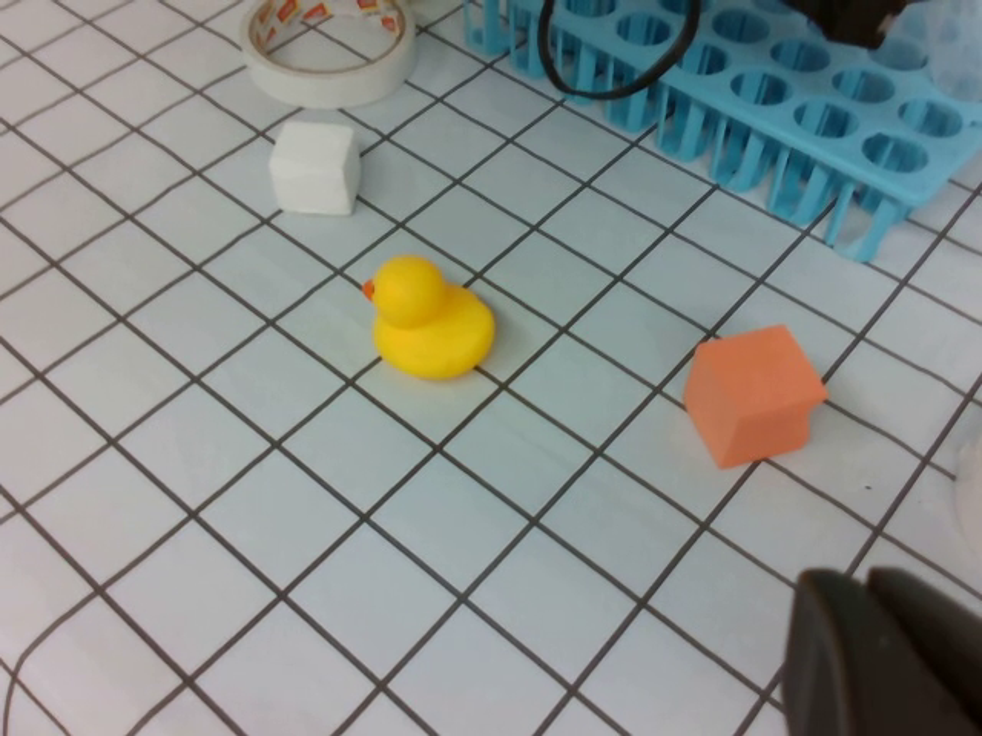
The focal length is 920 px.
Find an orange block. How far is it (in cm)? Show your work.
Location: (755, 387)
Edge pixels: (689, 413), (817, 378)
Size in pixels = √((817 - 689)² + (413 - 378)²) = 133 px
Physical size ≈ 5.0 cm
Depth = focal length × physical size / size in pixels = 920 × 5.0 / 133 = 34.6 cm
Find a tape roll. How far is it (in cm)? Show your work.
Location: (365, 83)
Edge pixels: (244, 54), (413, 54)
Size in pixels = 413 - 244 = 169 px
Physical size ≈ 8.8 cm
Depth = focal length × physical size / size in pixels = 920 × 8.8 / 169 = 47.9 cm
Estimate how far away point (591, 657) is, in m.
0.31
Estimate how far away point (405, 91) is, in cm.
49.4
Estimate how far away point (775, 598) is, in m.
0.33
